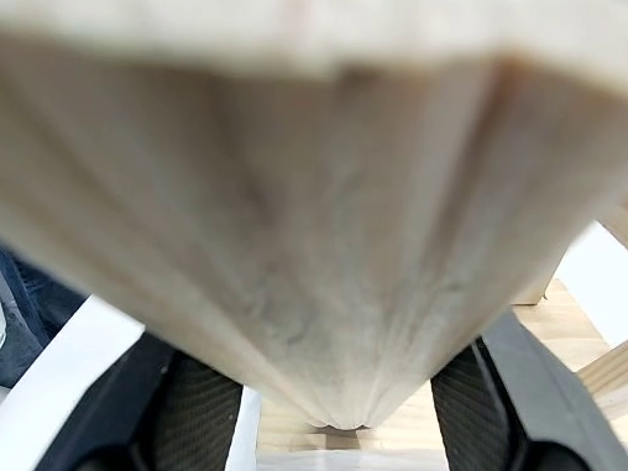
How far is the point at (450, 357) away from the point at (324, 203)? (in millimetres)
It's about 37 mm.
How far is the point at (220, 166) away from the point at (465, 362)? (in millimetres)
It's about 57 mm.
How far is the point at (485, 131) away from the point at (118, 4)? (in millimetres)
It's about 71 mm.
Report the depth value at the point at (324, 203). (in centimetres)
It's about 6.8 cm away.
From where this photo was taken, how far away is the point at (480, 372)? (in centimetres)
Roughly 6.3 cm from the viewpoint.
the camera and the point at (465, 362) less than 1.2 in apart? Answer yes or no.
no
